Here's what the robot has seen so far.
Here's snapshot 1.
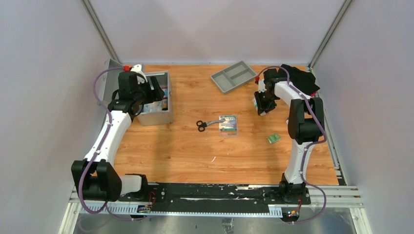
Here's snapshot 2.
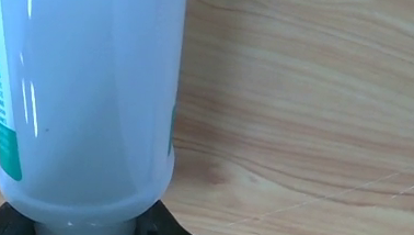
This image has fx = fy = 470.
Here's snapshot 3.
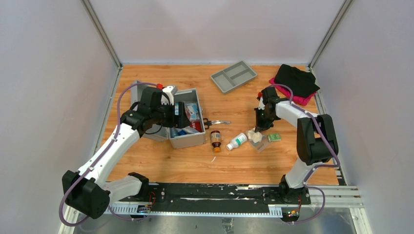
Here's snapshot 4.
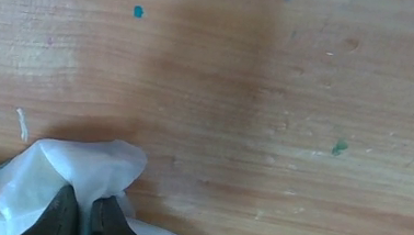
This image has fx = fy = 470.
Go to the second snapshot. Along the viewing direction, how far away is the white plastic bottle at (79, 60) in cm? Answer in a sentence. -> The depth is 8.3 centimetres.
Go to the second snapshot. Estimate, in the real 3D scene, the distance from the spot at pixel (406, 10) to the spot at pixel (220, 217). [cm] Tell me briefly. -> Somewhere around 8.3 centimetres.
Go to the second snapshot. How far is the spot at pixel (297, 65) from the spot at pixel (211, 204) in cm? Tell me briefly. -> Estimated: 5.5 centimetres.
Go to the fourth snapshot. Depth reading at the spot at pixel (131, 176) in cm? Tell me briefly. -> Approximately 13.6 centimetres.
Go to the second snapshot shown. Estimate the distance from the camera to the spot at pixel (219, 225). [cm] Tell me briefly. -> Around 16.8 centimetres.
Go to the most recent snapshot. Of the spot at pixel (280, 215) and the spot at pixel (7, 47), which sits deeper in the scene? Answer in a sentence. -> The spot at pixel (280, 215) is further away.
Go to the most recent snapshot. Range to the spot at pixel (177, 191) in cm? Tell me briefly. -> Somewhere near 15.1 centimetres.
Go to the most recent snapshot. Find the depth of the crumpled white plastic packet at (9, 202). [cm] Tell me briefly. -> Roughly 13.2 centimetres from the viewpoint.
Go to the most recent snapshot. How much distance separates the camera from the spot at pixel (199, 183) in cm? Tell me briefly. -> Looks like 14.9 centimetres.
